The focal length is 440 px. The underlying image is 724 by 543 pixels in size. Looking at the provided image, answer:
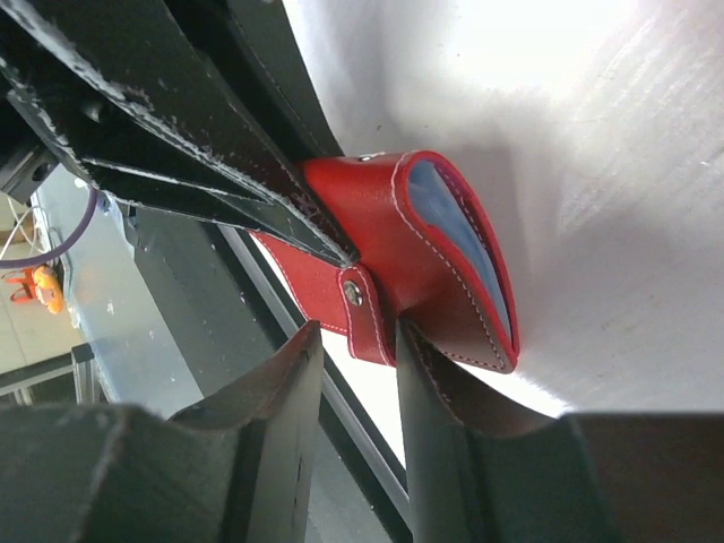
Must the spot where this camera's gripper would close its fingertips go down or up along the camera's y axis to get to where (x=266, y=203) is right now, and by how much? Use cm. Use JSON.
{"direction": "up", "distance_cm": 3.8}

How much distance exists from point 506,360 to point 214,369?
0.235m

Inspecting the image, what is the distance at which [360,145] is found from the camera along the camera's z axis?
0.166 metres

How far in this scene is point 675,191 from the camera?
0.333ft

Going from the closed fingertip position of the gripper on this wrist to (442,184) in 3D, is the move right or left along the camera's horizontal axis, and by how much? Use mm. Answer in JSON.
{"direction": "right", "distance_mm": 22}

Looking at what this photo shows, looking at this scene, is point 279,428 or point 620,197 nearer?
point 279,428

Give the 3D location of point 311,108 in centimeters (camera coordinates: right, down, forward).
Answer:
(-1.3, -4.5, 11.8)

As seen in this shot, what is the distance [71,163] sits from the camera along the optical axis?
0.387 feet

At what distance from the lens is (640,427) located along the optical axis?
0.034 m

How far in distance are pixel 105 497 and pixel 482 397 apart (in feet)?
0.221

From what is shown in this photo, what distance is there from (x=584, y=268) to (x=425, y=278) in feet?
0.141

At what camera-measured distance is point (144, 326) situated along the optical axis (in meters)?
0.424

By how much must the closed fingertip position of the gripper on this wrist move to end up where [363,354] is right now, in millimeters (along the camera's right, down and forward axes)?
(2, 11, 13)

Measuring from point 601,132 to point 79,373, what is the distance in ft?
2.655

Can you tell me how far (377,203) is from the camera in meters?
0.112

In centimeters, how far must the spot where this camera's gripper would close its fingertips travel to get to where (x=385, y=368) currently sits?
4.6

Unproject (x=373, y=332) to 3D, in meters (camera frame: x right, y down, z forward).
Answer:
(0.004, 0.019, 0.152)

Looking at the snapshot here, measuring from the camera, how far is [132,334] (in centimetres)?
46.3

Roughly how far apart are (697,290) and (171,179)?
0.438ft

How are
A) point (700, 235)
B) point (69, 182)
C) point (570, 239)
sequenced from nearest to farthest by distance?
point (700, 235) < point (570, 239) < point (69, 182)

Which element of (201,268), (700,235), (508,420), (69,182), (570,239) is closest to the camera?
(508,420)

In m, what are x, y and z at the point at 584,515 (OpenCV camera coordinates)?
(0.016, 0.018, 0.033)

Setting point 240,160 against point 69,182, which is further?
point 69,182

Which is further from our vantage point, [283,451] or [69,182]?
[69,182]

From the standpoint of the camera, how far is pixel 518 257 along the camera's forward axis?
134mm

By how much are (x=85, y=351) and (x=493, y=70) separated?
0.762 metres

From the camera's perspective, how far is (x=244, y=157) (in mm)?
103
